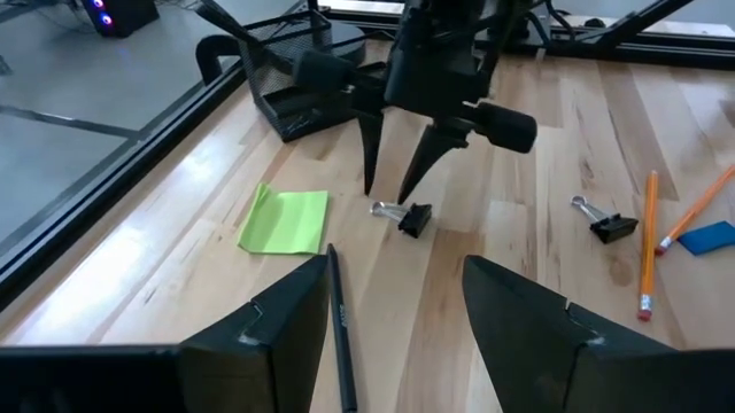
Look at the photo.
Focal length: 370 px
### Determine how far the end effector tips are from the orange pencil at pixel <651, 191>.
[a] 18.9 cm [b] 37.1 cm
b

### Determine how far the end effector tips are from the black pen.
[a] 17.0 cm [b] 4.4 cm [c] 2.3 cm [d] 8.7 cm
a

